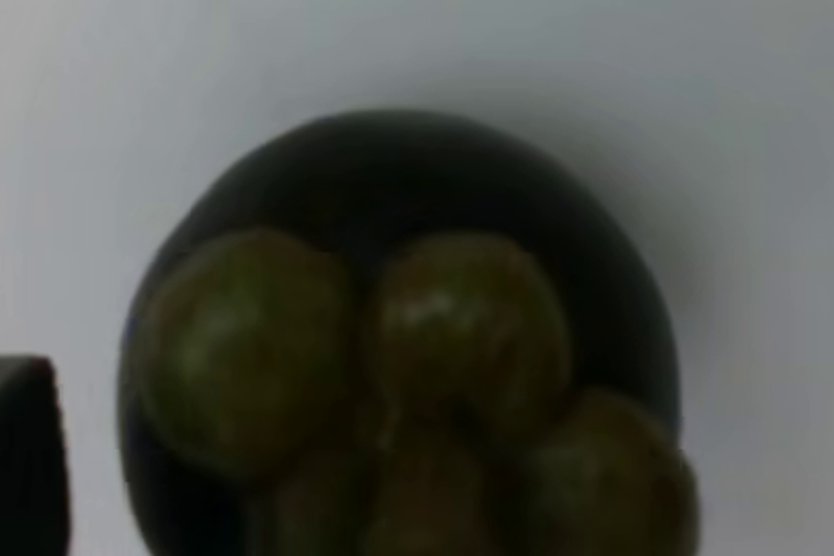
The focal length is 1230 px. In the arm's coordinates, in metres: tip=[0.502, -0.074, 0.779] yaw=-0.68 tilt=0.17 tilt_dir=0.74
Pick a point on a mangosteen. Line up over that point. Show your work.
Mangosteen: at (402, 358)
Going straight down, the gripper lands at: (501, 414)
Gap right in the picture ≈ -0.009 m
Gap up in the picture ≈ 0.005 m
Picture right, in the arm's axes = (cos(yaw), sin(yaw)) = (cos(-0.68), sin(-0.68)) = (0.778, -0.629)
Picture up, in the arm's axes = (-sin(yaw), cos(yaw)) = (0.629, 0.778)
Move = gap right * picture right + gap up * picture up = -0.009 * (0.778, -0.629) + 0.005 * (0.629, 0.778) = (-0.004, 0.010) m
New position = tip + move = (0.502, -0.074) + (-0.004, 0.010) = (0.498, -0.064) m
Length of the move = sqrt((-0.004)^2 + 0.010^2) = 0.011 m
Already lined up (within 0.02 m)? 0.011 < 0.02, so yes
